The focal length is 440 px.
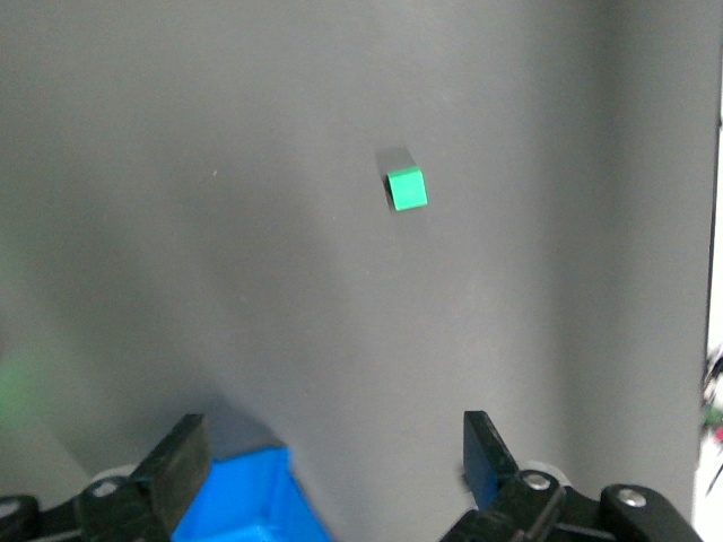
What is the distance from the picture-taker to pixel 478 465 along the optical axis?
13.1 cm

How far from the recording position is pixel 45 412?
2.032 ft

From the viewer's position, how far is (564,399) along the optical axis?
63.0 cm

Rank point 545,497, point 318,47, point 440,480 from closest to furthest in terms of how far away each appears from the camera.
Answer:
point 545,497, point 318,47, point 440,480

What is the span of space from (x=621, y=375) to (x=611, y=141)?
1.086ft

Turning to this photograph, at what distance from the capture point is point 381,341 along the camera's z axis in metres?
0.583

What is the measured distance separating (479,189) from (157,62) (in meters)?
0.368

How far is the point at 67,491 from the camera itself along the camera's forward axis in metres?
0.683

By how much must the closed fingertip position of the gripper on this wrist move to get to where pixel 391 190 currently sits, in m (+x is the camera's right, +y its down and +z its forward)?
(0.039, -0.155, 0.310)

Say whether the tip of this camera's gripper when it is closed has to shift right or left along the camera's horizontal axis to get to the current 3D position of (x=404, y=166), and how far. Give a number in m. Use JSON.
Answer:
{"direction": "right", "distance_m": 0.055}

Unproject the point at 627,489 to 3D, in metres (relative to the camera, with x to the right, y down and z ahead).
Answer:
(0.060, 0.049, 0.099)

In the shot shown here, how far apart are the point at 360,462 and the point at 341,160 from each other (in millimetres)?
455

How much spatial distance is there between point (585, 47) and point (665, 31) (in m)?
0.079

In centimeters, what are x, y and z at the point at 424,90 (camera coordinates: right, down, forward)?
(6.2, -19.5, 45.9)

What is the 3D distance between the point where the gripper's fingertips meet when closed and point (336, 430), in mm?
510

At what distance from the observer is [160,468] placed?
116 millimetres

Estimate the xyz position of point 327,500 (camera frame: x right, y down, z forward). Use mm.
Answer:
(-61, 364, 704)

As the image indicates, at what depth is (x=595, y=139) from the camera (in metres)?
0.482

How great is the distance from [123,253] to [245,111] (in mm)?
230

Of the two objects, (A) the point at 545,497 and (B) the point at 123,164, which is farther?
(B) the point at 123,164

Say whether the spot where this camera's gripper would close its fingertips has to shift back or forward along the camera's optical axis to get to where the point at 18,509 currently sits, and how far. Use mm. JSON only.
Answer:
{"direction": "back", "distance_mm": 68}

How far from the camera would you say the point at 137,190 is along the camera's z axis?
0.495 meters

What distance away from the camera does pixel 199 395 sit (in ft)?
2.009

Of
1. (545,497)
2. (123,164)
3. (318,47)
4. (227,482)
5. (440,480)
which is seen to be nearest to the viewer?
(545,497)

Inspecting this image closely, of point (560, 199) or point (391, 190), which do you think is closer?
point (391, 190)

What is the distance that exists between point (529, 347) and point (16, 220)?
2.150ft

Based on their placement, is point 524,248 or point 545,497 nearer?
point 545,497
